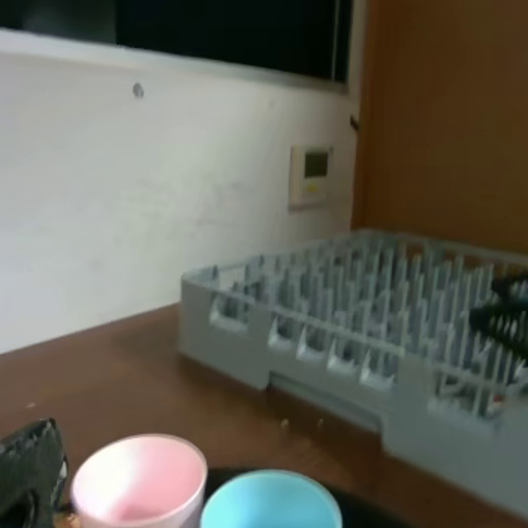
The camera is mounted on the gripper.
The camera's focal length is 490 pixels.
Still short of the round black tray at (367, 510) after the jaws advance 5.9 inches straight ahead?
yes

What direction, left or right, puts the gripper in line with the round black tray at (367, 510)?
right

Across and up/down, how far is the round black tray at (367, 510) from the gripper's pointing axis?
right by 2.0 inches / down by 10.6 inches

